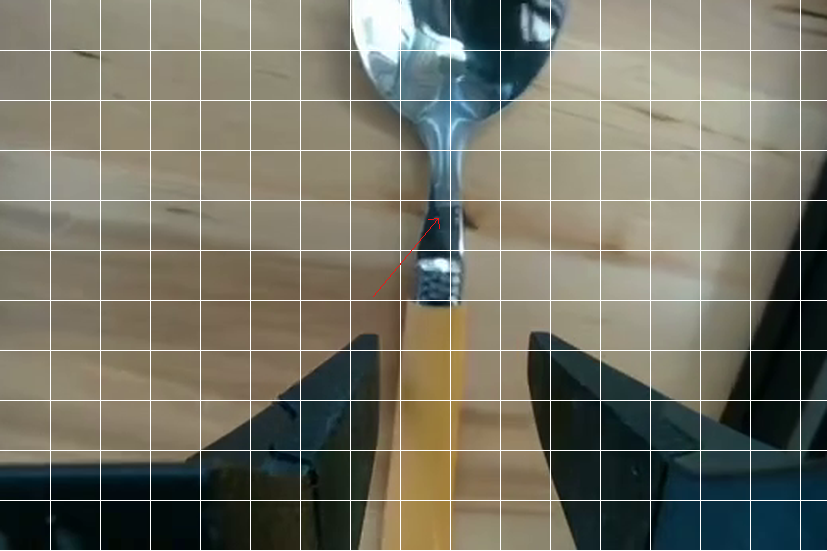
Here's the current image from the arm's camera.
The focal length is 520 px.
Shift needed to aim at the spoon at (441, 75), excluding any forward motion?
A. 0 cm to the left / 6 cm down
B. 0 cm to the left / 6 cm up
B. 0 cm to the left / 6 cm up
